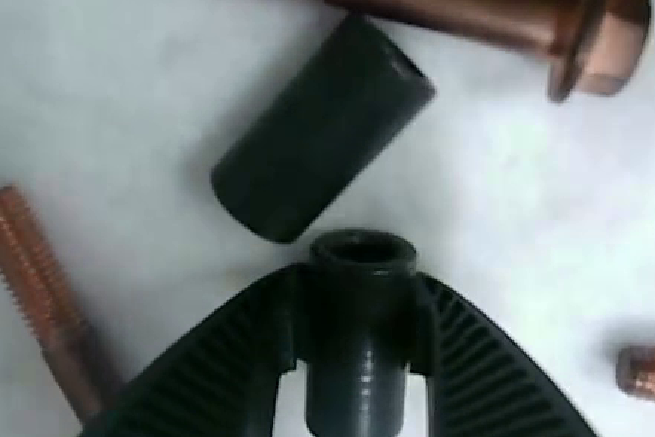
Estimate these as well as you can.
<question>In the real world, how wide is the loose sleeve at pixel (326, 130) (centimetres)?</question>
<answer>Around 1.7 cm, I'd say.</answer>
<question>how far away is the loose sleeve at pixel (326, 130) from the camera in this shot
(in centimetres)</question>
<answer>It's roughly 9.9 cm from the lens.</answer>
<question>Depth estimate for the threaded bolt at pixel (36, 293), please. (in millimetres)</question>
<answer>Depth: 115 mm.</answer>
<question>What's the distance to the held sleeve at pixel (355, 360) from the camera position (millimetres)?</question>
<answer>115 mm or so.</answer>
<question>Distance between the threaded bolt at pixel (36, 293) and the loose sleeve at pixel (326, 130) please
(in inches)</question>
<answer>Straight line: 2.3 in.</answer>
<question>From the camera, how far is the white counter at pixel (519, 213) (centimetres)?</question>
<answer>Roughly 11.0 cm.</answer>
